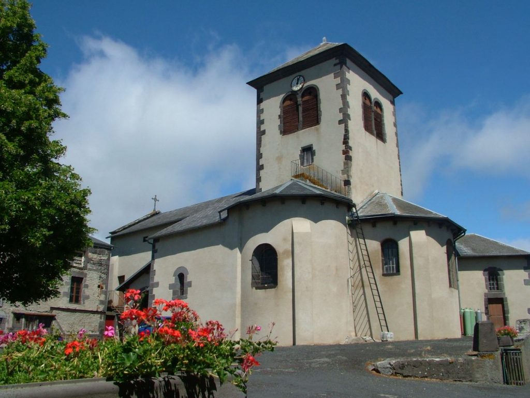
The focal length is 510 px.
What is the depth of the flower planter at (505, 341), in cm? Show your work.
Edges: (498, 341), (514, 341)
Physical size: about 39.3 cm
Size in pixels = 514 - 498 = 16 px
Distance from the camera = focal length * physical size / size in pixels = 510 * 39.3 / 16 = 1252.7 cm
